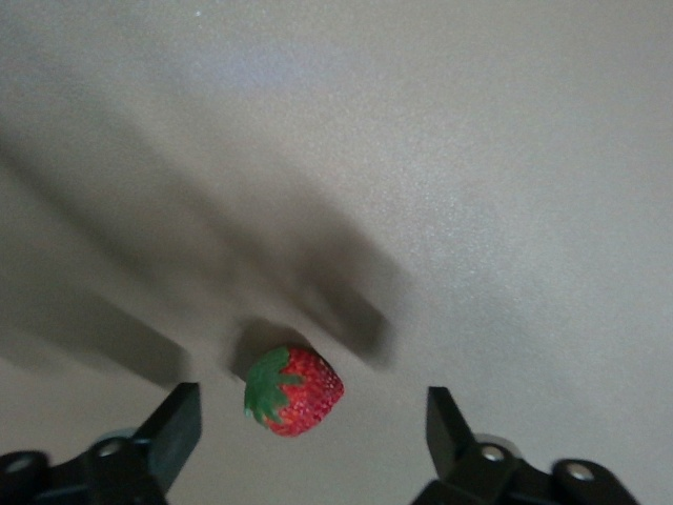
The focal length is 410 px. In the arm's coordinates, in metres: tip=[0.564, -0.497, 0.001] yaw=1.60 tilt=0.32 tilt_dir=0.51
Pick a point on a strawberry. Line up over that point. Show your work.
Strawberry: pixel (292, 388)
Going straight down, the gripper lands at: (312, 400)
Gap right in the picture ≈ -0.008 m
Gap up in the picture ≈ 0.025 m
Picture right, in the arm's axes = (cos(yaw), sin(yaw)) = (cos(1.60), sin(1.60)) = (-0.029, 1.000)
Picture up, in the arm's axes = (-sin(yaw), cos(yaw)) = (-1.000, -0.029)
Move = gap right × picture right + gap up × picture up = -0.008 × (-0.029, 1.000) + 0.025 × (-1.000, -0.029) = (-0.025, -0.009) m
Target = tip + move = (0.564, -0.497) + (-0.025, -0.009) = (0.539, -0.506) m
Distance to move = √((-0.025)² + (-0.009)²) = 0.027 m
Lined up to begin with (within 0.02 m)? 0.027 ≥ 0.02, so no
